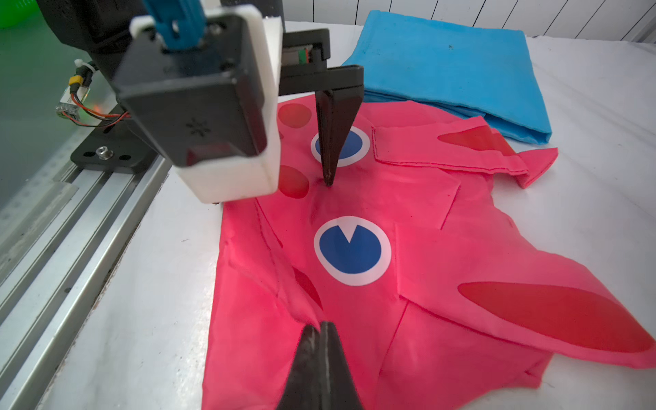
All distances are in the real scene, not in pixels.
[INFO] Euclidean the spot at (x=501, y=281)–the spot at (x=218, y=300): 18.6 centimeters.
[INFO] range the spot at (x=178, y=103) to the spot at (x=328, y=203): 13.8 centimeters.
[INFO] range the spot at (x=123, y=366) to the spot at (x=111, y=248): 8.4 centimeters.
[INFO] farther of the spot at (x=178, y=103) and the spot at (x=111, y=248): The spot at (x=111, y=248).
